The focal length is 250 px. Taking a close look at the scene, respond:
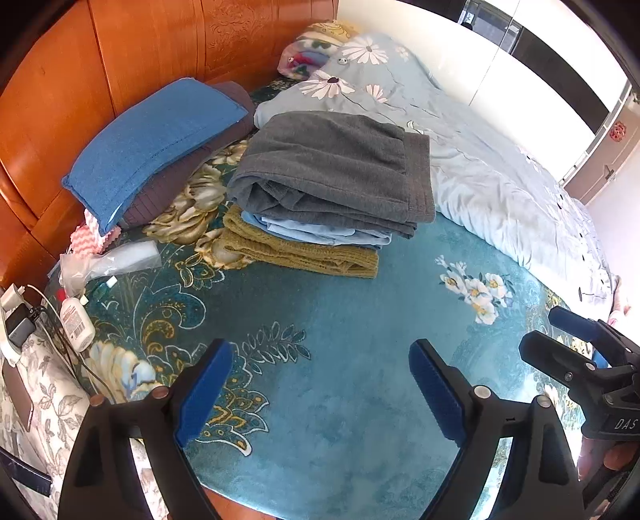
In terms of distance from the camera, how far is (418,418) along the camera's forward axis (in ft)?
1.033

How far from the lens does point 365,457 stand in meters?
0.277

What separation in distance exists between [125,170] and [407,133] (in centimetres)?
44.6

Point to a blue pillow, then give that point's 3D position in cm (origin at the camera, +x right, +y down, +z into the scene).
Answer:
(156, 144), at (-28.5, -22.8, 31.7)

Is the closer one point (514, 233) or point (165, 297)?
point (165, 297)

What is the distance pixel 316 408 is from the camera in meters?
0.305

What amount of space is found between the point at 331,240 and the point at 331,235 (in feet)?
0.053

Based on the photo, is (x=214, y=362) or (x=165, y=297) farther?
(x=165, y=297)

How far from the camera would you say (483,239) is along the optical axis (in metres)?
0.519

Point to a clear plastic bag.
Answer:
(116,260)

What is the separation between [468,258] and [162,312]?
24.21 inches

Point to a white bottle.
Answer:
[78,320]

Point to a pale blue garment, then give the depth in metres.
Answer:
[316, 234], 0.366 metres

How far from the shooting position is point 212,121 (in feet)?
1.325

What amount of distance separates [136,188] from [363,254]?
0.382 m

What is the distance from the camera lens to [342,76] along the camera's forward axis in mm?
624

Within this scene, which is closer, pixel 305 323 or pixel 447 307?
pixel 305 323

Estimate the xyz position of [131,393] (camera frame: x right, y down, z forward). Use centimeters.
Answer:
(-27.4, 17.4, 24.9)

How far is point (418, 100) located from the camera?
0.808 meters

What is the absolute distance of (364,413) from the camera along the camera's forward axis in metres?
0.310

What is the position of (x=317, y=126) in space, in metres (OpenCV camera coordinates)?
(-0.001, -0.207, 0.299)
